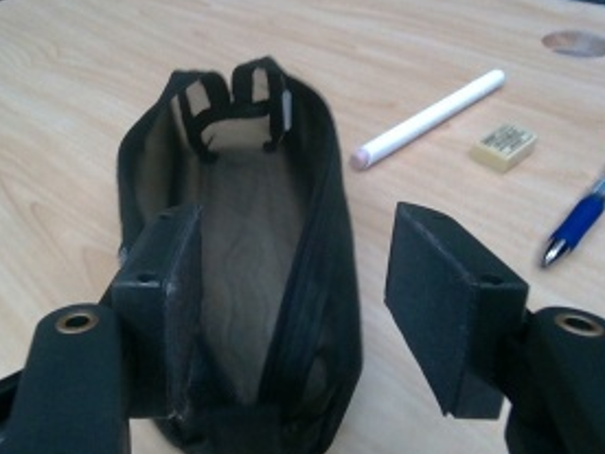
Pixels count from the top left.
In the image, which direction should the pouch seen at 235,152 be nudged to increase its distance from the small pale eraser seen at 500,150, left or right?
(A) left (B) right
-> A
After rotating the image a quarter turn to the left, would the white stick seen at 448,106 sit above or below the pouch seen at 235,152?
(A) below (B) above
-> B
